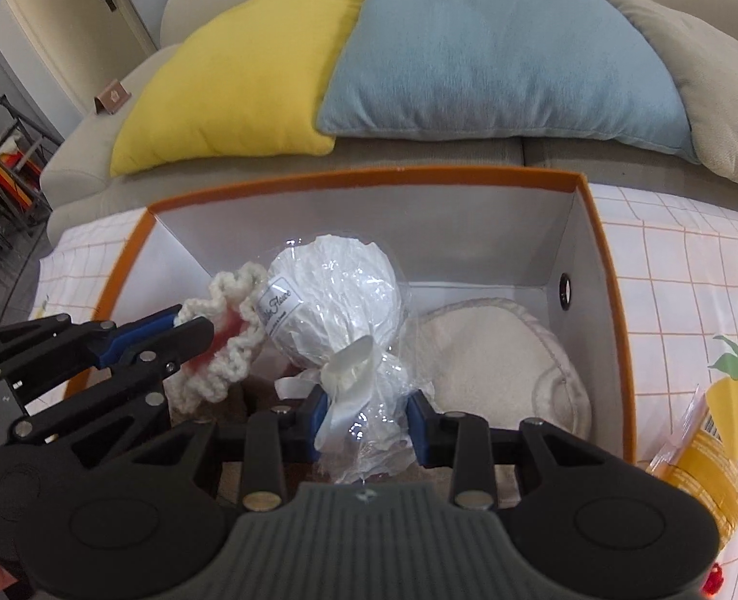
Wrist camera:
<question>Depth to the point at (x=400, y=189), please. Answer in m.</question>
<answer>0.193 m</answer>
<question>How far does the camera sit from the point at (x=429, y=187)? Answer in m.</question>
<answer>0.189 m</answer>
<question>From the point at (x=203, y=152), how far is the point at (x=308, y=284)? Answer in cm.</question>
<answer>37.4 cm</answer>
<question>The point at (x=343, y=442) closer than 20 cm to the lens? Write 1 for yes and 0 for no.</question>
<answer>1</answer>
